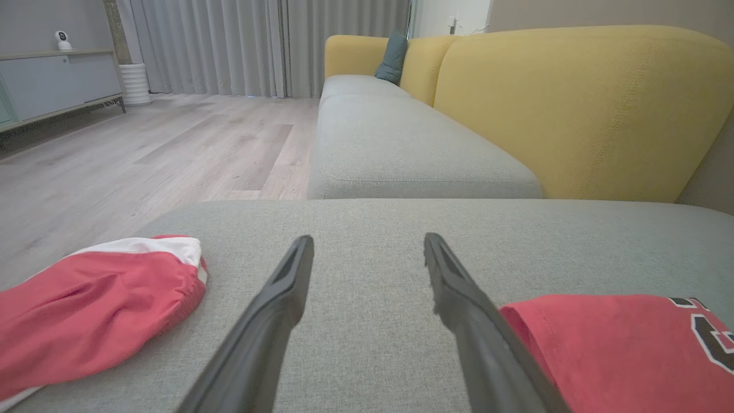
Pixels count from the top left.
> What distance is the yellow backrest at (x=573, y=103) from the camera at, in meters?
0.63 meters
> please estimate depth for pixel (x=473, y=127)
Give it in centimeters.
109 centimeters
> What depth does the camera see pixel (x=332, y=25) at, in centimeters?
315 centimeters
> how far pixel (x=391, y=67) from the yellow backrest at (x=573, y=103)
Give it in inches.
74 inches
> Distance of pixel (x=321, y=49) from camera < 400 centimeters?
Yes
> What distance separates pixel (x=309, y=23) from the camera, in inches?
122 inches
